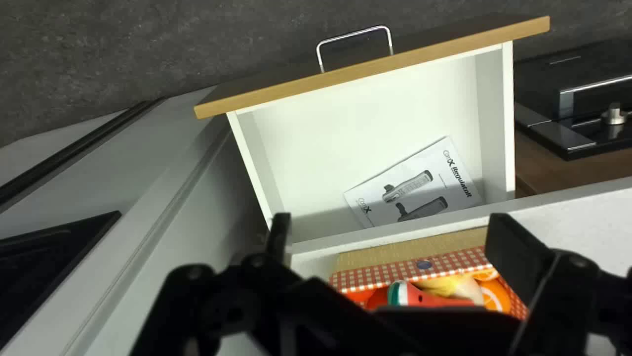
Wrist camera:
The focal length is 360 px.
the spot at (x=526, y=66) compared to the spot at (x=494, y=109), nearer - the spot at (x=494, y=109)
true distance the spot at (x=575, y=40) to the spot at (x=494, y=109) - 88 cm
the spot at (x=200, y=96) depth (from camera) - 113 cm
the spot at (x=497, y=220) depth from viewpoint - 15 cm
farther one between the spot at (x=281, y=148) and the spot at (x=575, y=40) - the spot at (x=575, y=40)
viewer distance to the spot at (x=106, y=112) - 139 cm
